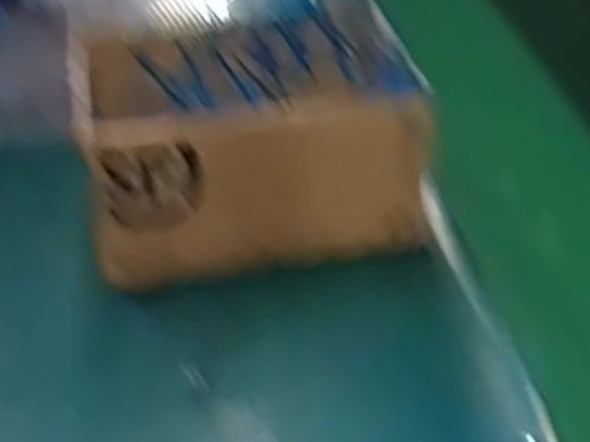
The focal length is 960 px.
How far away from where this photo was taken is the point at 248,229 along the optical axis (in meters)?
0.55

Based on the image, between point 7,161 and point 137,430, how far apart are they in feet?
0.94

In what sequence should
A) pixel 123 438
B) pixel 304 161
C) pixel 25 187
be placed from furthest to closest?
pixel 25 187 > pixel 304 161 > pixel 123 438

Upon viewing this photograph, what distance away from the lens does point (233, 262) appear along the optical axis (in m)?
0.56

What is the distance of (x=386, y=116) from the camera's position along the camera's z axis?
1.718 ft

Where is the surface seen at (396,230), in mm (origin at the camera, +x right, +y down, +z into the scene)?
(60, 6, 565)

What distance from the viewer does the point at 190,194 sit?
0.54 m

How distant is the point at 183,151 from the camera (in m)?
0.52

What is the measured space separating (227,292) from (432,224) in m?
0.13

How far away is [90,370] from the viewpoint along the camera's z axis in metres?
0.52

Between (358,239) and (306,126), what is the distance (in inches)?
3.28

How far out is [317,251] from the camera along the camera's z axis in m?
0.57

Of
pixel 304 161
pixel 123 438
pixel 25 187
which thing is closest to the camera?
pixel 123 438

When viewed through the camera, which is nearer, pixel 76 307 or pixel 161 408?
pixel 161 408

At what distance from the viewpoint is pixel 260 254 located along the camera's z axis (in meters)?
0.56

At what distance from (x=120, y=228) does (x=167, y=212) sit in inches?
1.09

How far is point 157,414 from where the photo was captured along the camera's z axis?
0.49m

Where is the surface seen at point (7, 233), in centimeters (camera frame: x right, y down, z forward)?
(-18.3, 0.8, 62.4)

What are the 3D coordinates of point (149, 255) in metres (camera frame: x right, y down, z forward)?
(-0.083, 0.020, 0.554)

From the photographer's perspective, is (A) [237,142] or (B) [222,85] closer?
(A) [237,142]

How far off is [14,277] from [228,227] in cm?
14.1

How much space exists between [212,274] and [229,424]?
0.11 meters

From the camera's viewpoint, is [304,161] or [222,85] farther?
[222,85]
